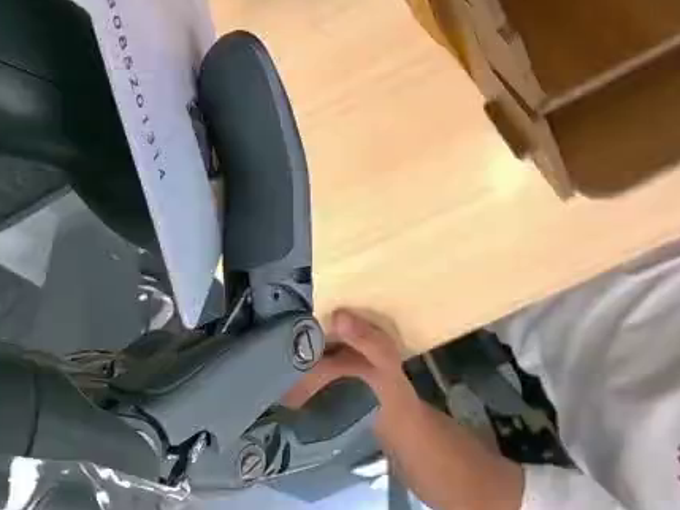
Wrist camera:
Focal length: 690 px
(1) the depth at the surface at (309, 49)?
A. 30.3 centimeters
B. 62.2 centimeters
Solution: A
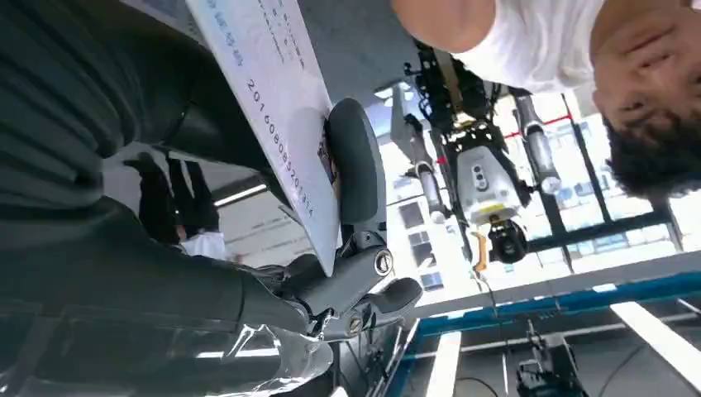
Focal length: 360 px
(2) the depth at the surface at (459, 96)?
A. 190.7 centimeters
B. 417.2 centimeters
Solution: A
